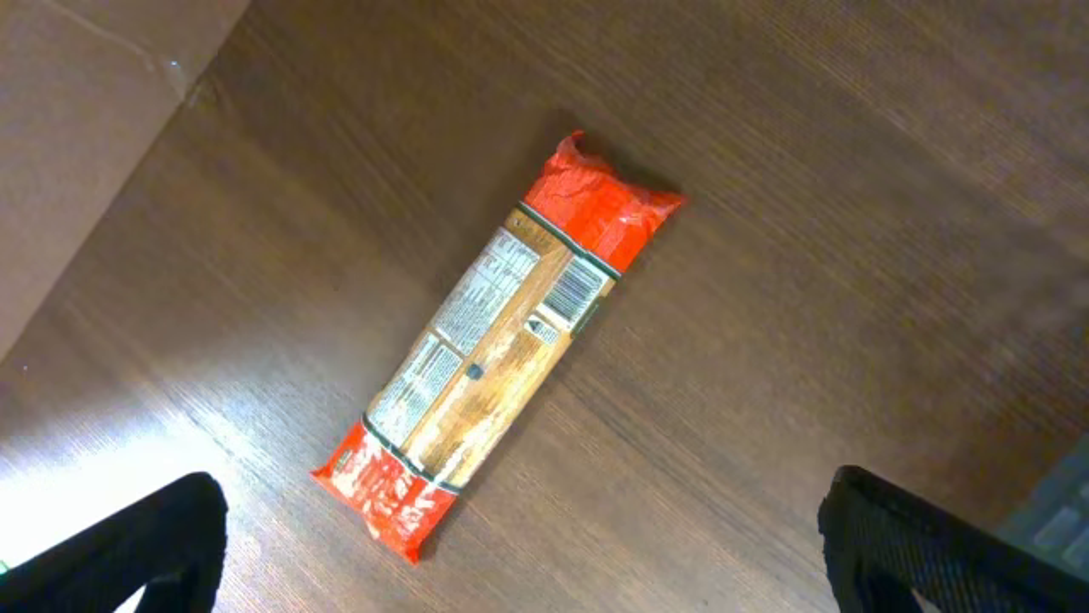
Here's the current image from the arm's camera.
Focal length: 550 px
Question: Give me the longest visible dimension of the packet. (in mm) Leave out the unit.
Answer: 280

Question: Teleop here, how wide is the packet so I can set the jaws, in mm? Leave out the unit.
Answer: 83

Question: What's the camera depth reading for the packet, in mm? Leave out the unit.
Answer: 357

